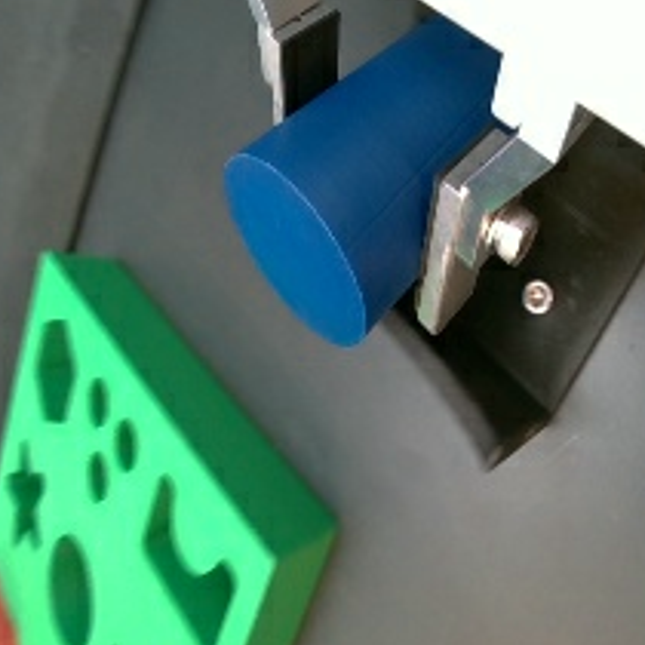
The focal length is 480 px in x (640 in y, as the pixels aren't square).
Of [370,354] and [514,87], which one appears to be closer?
[514,87]

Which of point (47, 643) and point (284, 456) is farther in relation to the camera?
point (47, 643)

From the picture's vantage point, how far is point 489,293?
191 millimetres

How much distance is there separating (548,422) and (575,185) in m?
0.07

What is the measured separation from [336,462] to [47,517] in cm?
19.9

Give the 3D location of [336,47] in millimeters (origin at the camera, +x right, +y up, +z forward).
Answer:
(4, 65, 151)

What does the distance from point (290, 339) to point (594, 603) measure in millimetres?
163

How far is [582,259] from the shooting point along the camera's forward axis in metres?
0.17

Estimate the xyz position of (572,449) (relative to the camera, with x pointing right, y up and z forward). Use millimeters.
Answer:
(95, -36, 179)

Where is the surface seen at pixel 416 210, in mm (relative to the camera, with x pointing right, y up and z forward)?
(25, 22, 126)

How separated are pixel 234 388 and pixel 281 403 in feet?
0.12

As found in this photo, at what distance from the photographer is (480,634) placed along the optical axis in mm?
198

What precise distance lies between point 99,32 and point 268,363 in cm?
22.2

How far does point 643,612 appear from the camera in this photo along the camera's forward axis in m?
0.16

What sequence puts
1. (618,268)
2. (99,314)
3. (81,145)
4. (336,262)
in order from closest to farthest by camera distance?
(336,262)
(618,268)
(99,314)
(81,145)

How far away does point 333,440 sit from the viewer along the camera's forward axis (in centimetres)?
24.3

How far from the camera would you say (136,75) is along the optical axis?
34.7 cm

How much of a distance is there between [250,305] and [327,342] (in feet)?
0.18

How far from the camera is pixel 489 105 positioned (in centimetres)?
14.2

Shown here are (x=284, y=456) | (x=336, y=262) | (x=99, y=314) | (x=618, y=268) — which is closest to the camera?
(x=336, y=262)

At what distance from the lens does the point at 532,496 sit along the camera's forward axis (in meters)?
0.19

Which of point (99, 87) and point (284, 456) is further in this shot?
point (99, 87)

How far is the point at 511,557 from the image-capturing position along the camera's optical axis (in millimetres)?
191
